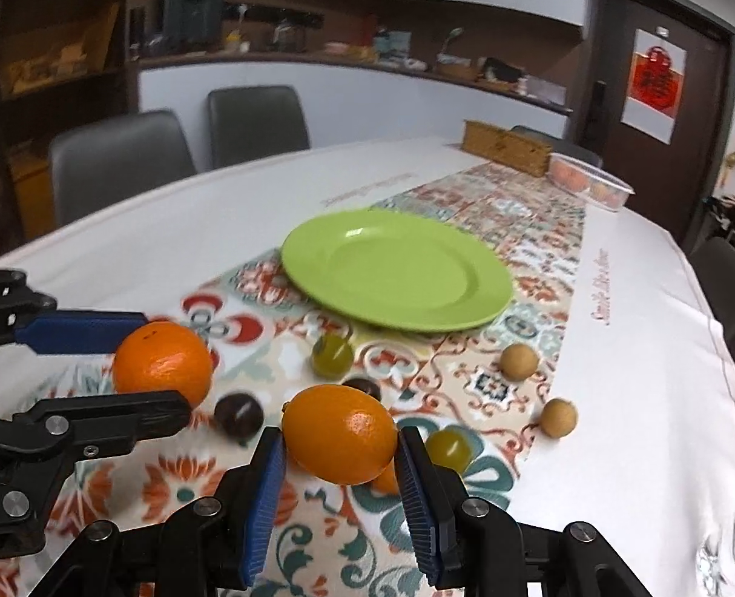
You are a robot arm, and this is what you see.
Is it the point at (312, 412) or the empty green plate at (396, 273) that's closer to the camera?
the point at (312, 412)
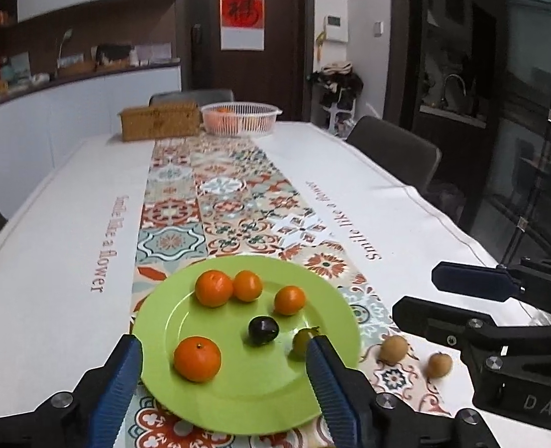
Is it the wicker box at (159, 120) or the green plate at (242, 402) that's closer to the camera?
the green plate
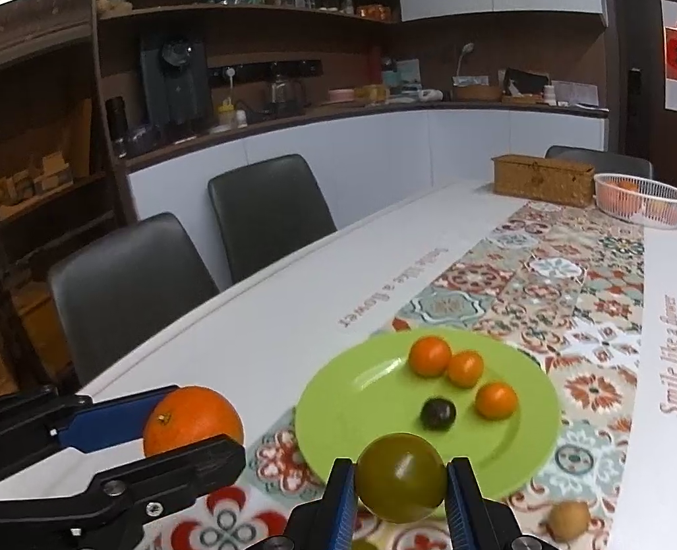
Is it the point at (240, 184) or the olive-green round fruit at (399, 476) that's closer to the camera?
the olive-green round fruit at (399, 476)
